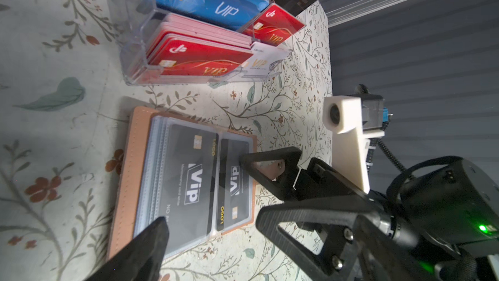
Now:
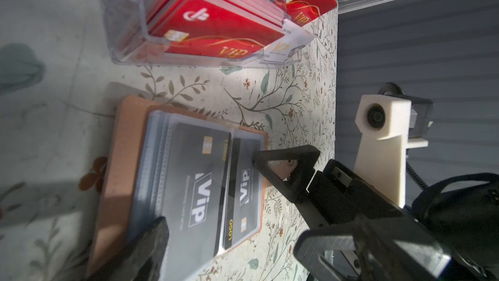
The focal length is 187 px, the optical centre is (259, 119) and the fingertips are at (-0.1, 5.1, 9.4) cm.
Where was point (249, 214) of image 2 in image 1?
[240, 205]
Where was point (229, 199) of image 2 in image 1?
[220, 189]
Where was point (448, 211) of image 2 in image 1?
[416, 195]
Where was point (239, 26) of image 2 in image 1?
[212, 52]
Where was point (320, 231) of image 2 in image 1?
[276, 206]
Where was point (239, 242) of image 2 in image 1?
[231, 228]
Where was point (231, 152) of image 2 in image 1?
[219, 149]
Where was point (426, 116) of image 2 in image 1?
[378, 110]
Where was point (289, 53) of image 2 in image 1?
[269, 67]
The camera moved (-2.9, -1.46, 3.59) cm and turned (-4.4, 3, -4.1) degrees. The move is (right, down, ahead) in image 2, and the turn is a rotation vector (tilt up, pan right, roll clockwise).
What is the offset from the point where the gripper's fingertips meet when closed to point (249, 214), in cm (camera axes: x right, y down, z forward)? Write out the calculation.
Same point in image 1: (240, 205)
Lens distortion: small
Without the rotation = (240, 205) rotated by (4.4, -3, 4.1) degrees = (225, 187)
Shift in y = 187 − 214 = -27 px
Pixels from centre = 187 − 119 = 68 px
Depth = (focal length × move down − pixels from centre × move ahead) ÷ shift = (187 × (-1.46) − 68 × 3.59) ÷ (-27) = (-273.02 − 244.12) ÷ (-27) = -517.14 ÷ (-27) = 19.2 cm
Right of the camera ≈ -1.0 cm
Down from the camera ≈ 9.1 cm
From the fingertips = (right, down, depth) − fingertips = (-1.0, 9.1, 19.2) − (-0.1, 5.1, 9.4) = (-0.9, 4.0, 9.8) cm
Between the fingers? no
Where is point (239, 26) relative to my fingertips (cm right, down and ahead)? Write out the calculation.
Same point in image 1: (212, 52)
Lens distortion: small
Without the rotation = (212, 52) rotated by (4.4, -3, 4.1) degrees = (205, 30)
Shift in x = 205 − 239 = -34 px
Pixels from centre = 205 − 259 = -54 px
Depth = (focal length × move right − pixels from centre × move ahead) ÷ shift = (187 × (-2.9) − (-54) × 3.59) ÷ (-34) = (-542.3 − (-193.86)) ÷ (-34) = -348.44 ÷ (-34) = 10.2 cm
Right of the camera ≈ -1.1 cm
Down from the camera ≈ -4.8 cm
From the fingertips = (right, down, depth) − fingertips = (-1.1, -4.8, 10.2) − (-0.1, 5.1, 9.4) = (-1.0, -9.9, 0.8) cm
Between the fingers? no
